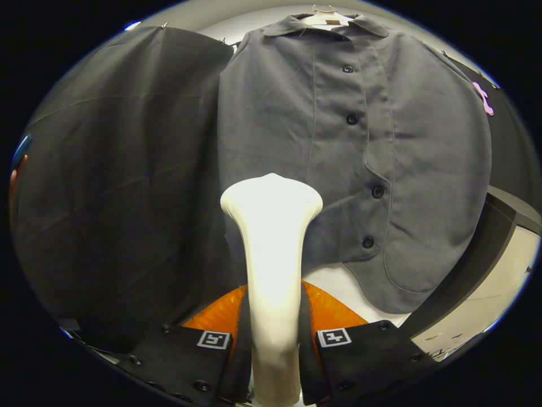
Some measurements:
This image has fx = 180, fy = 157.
From where the picture was taken, the surface at (154, 139) is about 56 cm away.
Along the camera's viewing axis, the surface at (396, 159) is 18 cm out.
Between the surface at (297, 289) and the surface at (411, 181), the one that comes first in depth is the surface at (297, 289).
